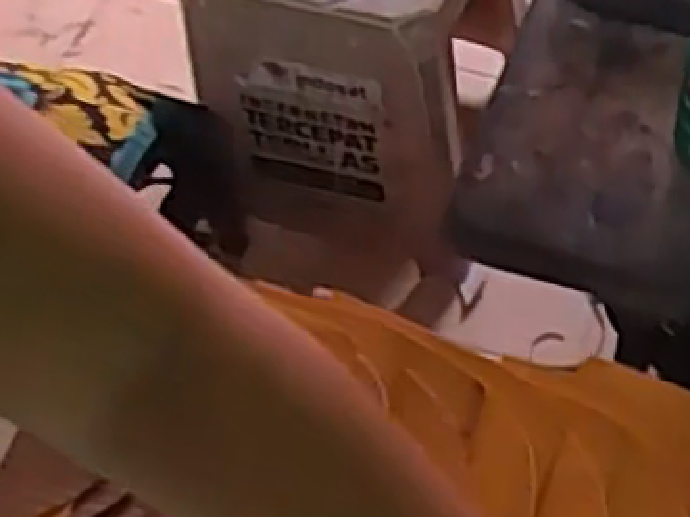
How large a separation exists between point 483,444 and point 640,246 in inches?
5.75

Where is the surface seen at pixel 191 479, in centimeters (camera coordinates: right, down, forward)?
(-4.3, 6.4, 35.7)

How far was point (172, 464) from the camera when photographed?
35.5 cm

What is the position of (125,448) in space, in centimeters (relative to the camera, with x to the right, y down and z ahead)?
(-6.1, 5.4, 35.2)

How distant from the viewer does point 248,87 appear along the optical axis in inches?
51.39

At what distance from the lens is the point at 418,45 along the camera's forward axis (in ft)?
3.784

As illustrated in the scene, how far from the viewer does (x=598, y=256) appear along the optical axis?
0.586 m

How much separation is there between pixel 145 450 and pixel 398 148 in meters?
0.957

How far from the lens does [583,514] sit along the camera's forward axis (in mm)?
492

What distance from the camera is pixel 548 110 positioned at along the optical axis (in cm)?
63.1

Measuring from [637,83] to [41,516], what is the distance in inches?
14.38

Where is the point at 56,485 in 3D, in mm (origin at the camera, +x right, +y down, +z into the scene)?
(-121, 96, 535)

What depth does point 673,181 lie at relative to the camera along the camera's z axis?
604mm

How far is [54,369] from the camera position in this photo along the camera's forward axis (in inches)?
13.29

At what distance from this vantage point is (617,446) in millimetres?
499
